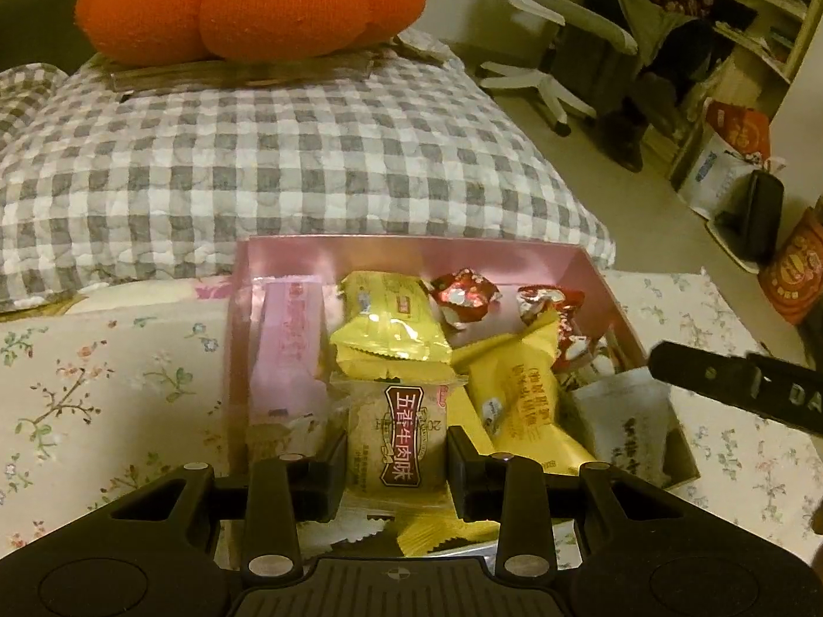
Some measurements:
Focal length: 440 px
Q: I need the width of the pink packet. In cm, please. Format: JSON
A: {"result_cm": 3.4}
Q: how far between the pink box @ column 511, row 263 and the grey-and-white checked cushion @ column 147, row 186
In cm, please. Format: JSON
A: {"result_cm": 26.2}
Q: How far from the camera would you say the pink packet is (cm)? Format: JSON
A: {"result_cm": 21.2}
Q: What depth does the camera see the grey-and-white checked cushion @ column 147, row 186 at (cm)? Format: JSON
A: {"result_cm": 24.1}
